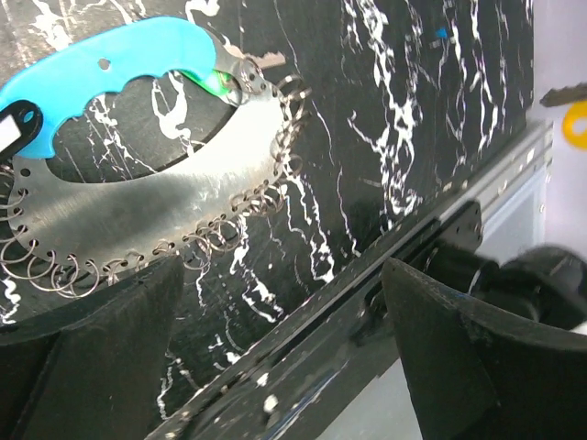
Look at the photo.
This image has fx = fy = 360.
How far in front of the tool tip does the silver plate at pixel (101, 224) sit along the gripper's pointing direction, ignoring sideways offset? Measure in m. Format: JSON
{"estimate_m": 0.044}
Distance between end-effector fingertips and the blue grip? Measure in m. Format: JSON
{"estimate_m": 0.136}
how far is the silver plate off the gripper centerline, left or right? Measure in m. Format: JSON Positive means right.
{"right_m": -0.101}
